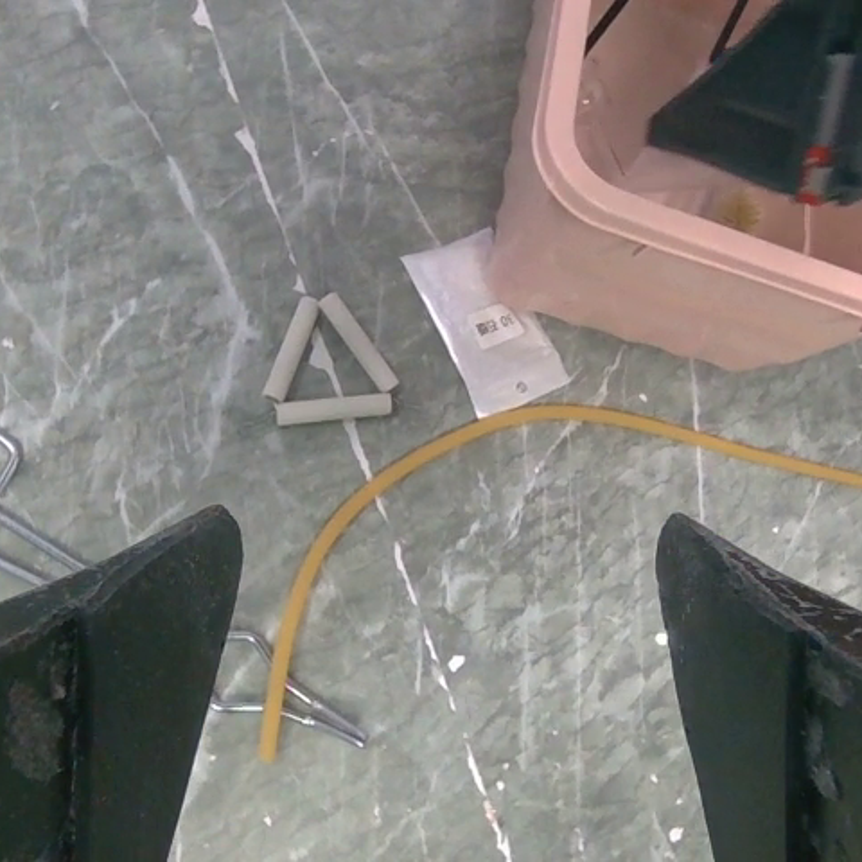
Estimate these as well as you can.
> Drawing a vertical divider line midway between the small white packet near (x=487, y=329) and the white triangle near (x=324, y=365), which side of it is the small white packet near (x=487, y=329) on, right or left?
right
> If the small white packet near (x=487, y=329) were shoved sideways into the white triangle near (x=324, y=365), which side of the small white packet near (x=487, y=329) would take the hit, right or left, as the camera sees it?
left
